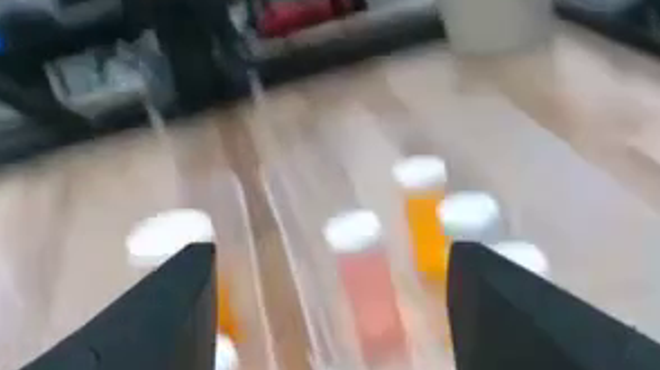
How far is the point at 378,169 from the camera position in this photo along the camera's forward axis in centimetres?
56.5

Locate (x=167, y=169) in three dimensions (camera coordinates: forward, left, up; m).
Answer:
(0.658, 0.151, 0.015)

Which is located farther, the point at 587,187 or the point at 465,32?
the point at 465,32

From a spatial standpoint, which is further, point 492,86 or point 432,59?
point 432,59

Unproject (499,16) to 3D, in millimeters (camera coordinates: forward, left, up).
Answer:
(679, -153, 156)

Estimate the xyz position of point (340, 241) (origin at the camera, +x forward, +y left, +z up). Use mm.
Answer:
(364, -4, -27)

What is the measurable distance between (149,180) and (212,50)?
0.549 ft

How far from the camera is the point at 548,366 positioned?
0.07 metres

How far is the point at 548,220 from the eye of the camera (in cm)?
45.3

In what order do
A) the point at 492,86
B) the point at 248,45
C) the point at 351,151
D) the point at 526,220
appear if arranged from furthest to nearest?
1. the point at 248,45
2. the point at 492,86
3. the point at 351,151
4. the point at 526,220

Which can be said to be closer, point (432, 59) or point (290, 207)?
point (290, 207)

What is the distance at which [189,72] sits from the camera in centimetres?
73.3

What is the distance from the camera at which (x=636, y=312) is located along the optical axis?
0.37 m

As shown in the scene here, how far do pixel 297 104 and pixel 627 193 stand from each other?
1.160 ft

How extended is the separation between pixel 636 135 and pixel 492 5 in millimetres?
208

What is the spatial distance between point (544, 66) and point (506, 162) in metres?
0.18

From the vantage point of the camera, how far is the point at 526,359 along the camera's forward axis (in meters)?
0.08

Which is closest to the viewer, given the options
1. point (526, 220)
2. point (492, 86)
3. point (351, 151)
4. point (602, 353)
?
point (602, 353)

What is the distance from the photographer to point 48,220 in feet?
2.01

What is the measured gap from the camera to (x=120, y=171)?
67.7 centimetres

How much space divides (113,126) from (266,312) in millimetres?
407

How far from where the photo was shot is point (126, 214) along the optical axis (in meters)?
0.59
